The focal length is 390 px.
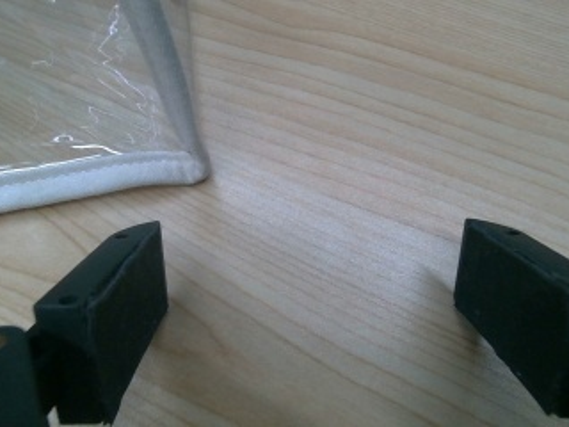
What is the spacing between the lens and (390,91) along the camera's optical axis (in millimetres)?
142

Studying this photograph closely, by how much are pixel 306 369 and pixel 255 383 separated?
13mm

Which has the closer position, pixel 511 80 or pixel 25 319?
pixel 25 319

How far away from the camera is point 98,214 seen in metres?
0.116

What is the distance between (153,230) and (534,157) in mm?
122

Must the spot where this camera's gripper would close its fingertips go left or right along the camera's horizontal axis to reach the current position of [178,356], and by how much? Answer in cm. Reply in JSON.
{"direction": "left", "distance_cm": 3.4}

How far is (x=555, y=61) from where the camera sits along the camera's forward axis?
5.96 inches

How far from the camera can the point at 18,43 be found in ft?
0.498

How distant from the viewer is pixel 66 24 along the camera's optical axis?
158mm

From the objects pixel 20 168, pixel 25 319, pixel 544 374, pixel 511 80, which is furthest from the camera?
pixel 511 80

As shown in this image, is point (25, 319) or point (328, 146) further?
point (328, 146)

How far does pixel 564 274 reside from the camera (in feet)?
0.213

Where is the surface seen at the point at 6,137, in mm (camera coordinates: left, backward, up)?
(94, -128, 26)

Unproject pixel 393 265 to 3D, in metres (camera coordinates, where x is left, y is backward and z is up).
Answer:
(-0.031, -0.109, -0.015)

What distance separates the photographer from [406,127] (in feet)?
0.440

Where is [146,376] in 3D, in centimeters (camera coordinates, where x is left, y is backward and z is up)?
(3.4, -9.4, -4.0)

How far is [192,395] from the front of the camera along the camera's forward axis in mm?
92

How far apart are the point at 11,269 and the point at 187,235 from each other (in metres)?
0.050

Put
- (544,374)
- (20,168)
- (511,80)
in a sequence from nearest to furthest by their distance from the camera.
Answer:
(544,374)
(20,168)
(511,80)

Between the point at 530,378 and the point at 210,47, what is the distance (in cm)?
14.7

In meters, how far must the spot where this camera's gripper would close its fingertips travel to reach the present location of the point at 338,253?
0.010

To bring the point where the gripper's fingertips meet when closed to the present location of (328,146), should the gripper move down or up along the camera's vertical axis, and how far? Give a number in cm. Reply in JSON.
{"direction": "up", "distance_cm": 2.9}

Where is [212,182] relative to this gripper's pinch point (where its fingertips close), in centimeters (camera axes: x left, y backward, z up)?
(3.0, -1.0, 1.6)

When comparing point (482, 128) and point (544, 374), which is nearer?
point (544, 374)

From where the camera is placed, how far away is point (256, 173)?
0.407ft

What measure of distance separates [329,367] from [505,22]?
159mm

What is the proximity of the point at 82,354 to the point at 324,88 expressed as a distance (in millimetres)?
118
